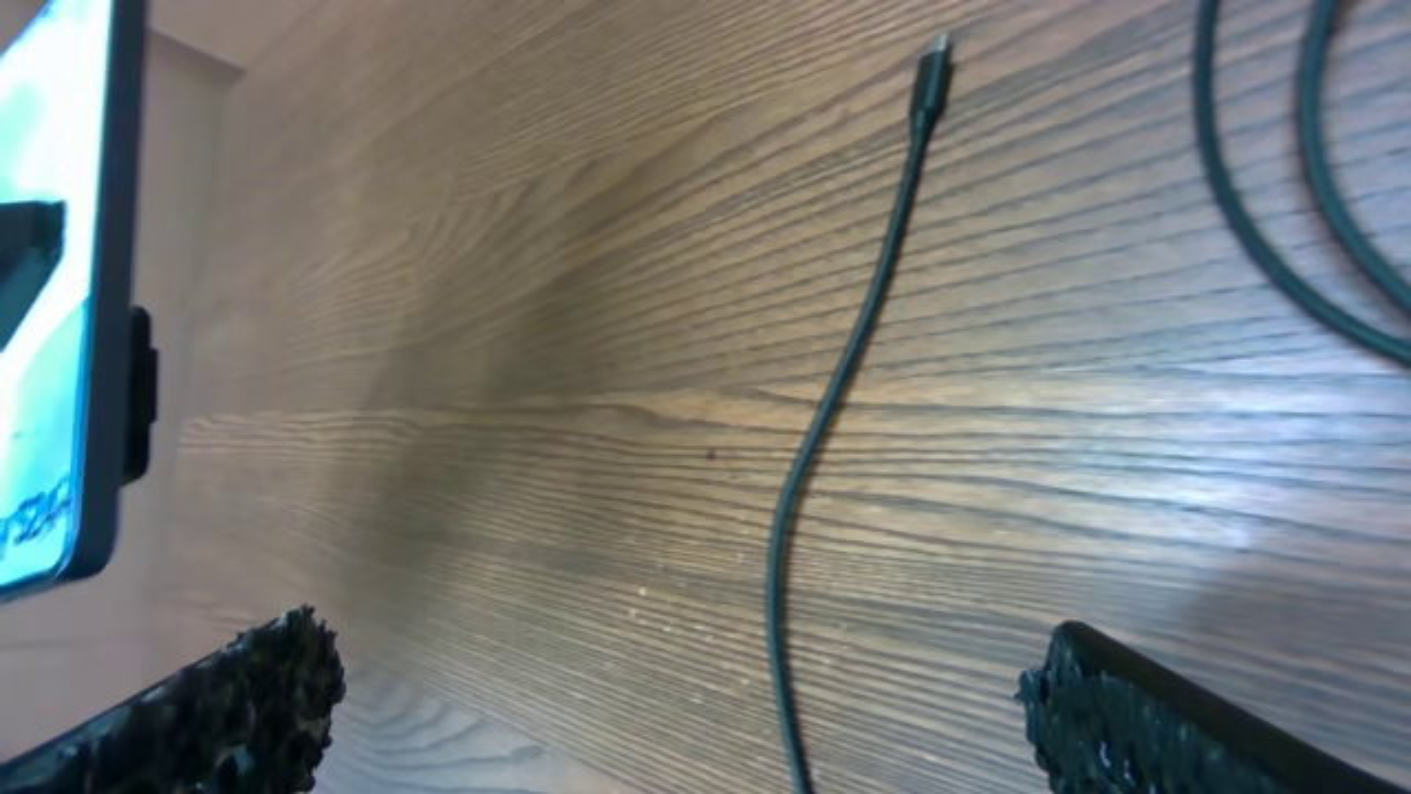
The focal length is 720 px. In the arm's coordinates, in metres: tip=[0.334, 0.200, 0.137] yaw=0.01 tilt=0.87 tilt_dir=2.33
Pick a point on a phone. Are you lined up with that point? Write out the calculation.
Phone: at (71, 65)
Spot straight below the gripper: (1017, 578)
Error right in the image ≈ -0.185 m
Error up in the image ≈ 0.138 m
Image right, in the arm's axes = (cos(yaw), sin(yaw)) = (cos(0.01), sin(0.01)) = (1.000, 0.010)
Image up, in the arm's axes = (-sin(yaw), cos(yaw)) = (-0.010, 1.000)
Move = error right × image right + error up × image up = -0.185 × (1.000, 0.010) + 0.138 × (-0.010, 1.000) = (-0.186, 0.136) m
Goal = tip + move = (0.334, 0.200) + (-0.186, 0.136) = (0.148, 0.336) m
Distance to move = √((-0.186)² + 0.136²) = 0.230 m
Lined up (within 0.02 m)? 0.230 ≥ 0.02, so no
